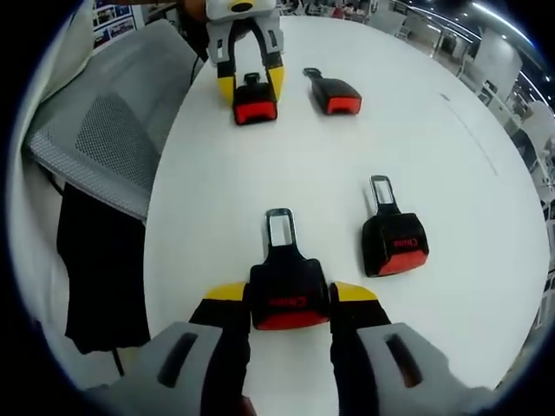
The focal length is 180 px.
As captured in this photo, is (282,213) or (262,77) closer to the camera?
(282,213)

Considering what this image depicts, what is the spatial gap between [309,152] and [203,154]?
11.8 cm

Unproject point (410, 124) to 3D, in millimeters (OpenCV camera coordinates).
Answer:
(211, -138, 225)

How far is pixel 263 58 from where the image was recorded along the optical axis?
17.9 centimetres

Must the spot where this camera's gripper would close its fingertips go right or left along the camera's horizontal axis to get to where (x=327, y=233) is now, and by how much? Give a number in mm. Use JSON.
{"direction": "right", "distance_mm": 33}

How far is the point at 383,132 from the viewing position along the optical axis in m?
0.209

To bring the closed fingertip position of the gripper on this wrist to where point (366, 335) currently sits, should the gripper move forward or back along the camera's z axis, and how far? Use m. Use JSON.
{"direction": "back", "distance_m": 0.074}

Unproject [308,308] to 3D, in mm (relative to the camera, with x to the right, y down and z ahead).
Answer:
(16, 61, 99)

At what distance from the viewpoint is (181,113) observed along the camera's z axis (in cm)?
23.5

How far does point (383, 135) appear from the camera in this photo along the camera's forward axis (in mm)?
206

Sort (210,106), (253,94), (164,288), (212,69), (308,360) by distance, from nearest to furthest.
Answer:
(308,360), (164,288), (253,94), (210,106), (212,69)

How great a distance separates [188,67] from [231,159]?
13.72 inches

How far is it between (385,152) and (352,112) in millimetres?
68

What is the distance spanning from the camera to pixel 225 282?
0.423 feet

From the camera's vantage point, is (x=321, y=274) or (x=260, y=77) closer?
(x=321, y=274)

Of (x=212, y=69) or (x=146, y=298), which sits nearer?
(x=146, y=298)

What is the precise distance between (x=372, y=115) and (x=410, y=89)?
0.705 ft

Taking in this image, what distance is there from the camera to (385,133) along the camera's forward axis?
208 millimetres

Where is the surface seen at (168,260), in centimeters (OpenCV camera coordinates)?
(-10.0, 4.6, 13.6)

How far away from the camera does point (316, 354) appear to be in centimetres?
10.4

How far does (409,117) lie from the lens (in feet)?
0.765

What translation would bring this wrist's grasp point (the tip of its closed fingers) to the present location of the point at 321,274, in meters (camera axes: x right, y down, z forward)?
(0.022, -0.018, -0.011)

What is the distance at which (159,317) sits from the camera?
0.111 metres

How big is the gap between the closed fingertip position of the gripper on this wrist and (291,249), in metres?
0.033

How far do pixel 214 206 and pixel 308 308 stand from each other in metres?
0.116

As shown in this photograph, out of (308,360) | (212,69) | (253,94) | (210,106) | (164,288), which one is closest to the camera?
(308,360)
